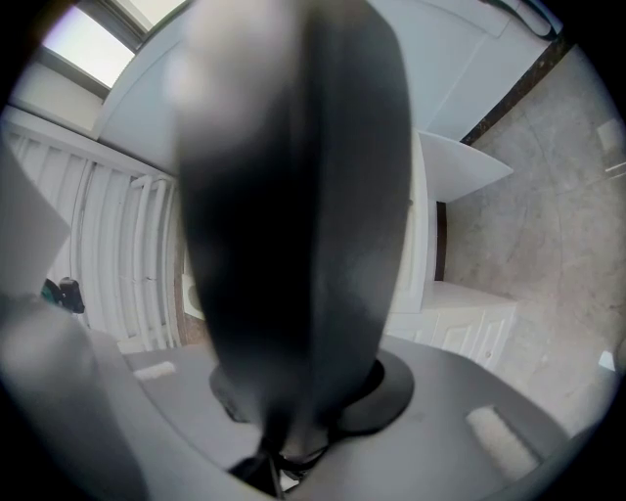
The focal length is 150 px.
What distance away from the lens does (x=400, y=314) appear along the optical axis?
14.97 inches

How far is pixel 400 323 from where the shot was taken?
37.9 cm

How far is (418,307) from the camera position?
373mm

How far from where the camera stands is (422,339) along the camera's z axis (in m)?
0.38

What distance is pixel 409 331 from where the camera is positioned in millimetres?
377
